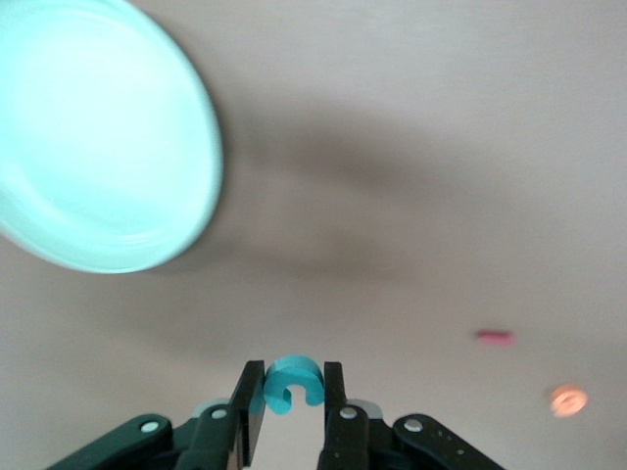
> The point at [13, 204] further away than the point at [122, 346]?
No.
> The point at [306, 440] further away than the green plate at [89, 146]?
Yes.
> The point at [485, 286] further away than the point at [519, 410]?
No.
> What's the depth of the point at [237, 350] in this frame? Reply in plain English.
About 350 millimeters.
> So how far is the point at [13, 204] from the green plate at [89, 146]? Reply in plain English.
Around 82 millimeters, point to point.
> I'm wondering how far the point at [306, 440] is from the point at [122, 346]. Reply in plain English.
It's about 206 millimeters.
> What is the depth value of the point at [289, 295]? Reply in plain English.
The point at [289, 295] sits about 321 millimeters away.
